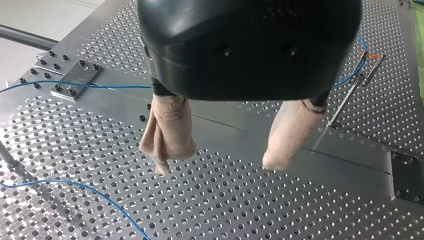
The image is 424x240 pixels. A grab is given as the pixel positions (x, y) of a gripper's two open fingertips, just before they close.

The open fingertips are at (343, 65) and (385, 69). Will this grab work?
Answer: Yes

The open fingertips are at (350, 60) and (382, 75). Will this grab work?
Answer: Yes

